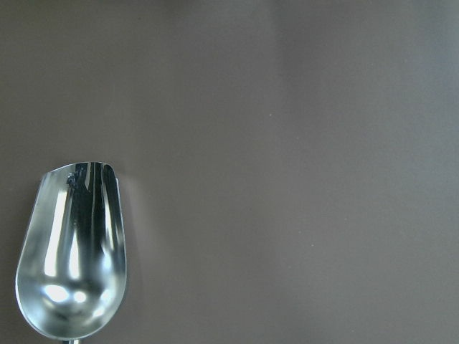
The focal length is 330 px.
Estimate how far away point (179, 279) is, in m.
0.31
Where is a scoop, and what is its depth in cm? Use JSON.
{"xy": [70, 274], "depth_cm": 30.5}
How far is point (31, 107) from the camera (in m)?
0.31
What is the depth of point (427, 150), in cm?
28.1
